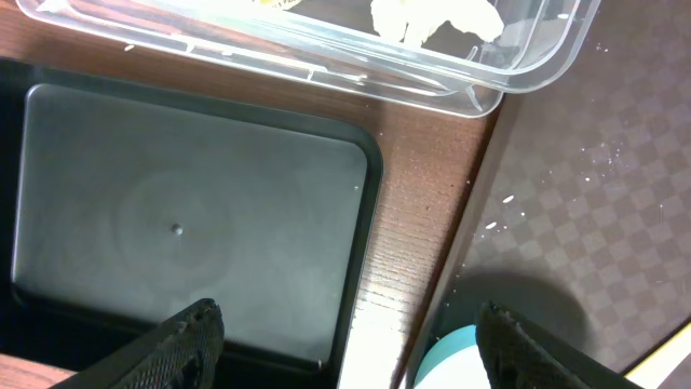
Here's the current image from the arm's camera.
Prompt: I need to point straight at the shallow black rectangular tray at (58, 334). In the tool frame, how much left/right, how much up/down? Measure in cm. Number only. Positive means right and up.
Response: (-21.0, -12.9)

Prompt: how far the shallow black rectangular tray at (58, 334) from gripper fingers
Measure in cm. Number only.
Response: 27.0

